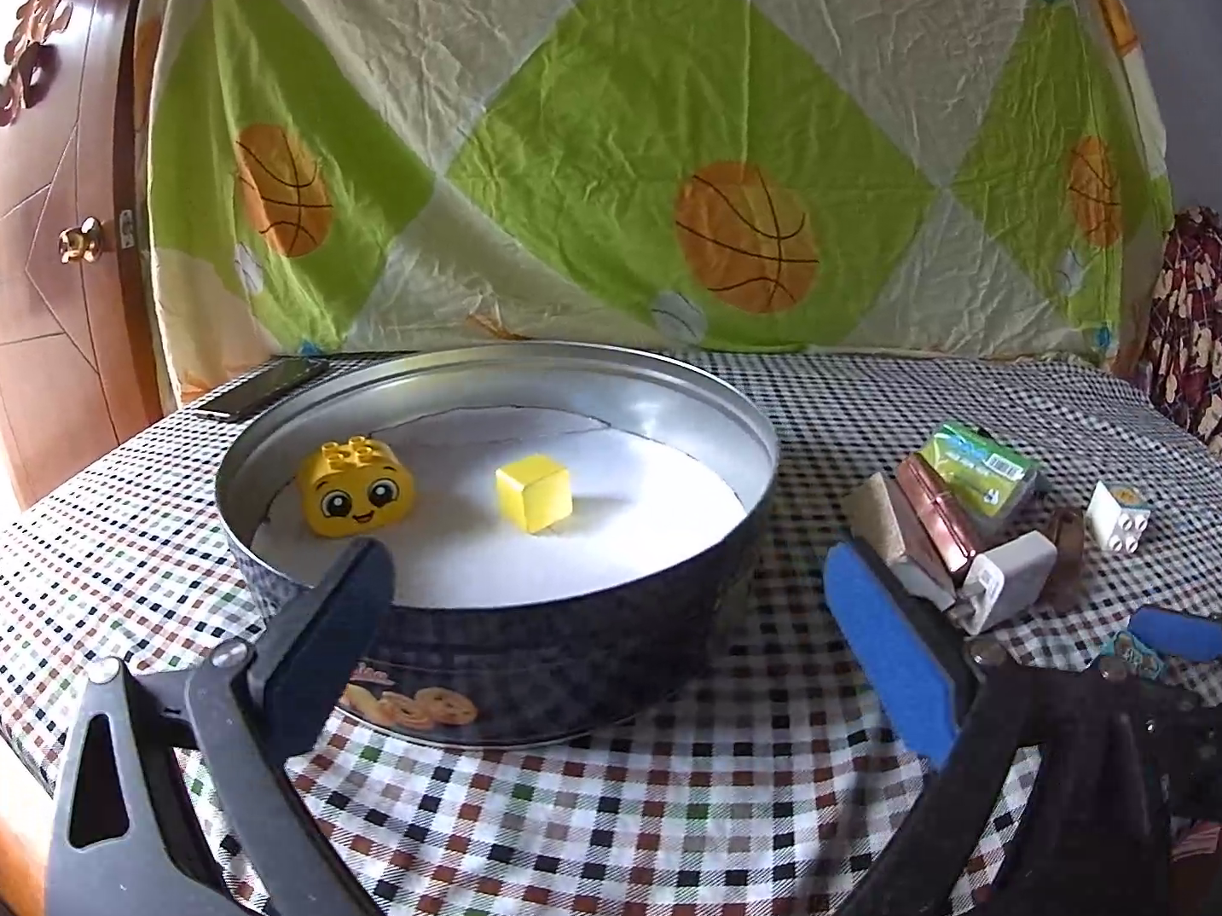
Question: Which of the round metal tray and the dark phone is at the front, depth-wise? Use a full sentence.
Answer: Comparing the round metal tray with the dark phone, the nearer to the camera is the round metal tray.

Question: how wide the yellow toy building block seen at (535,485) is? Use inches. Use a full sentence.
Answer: A gripper closing on the yellow toy building block seen at (535,485) needs an opening of about 1.5 inches.

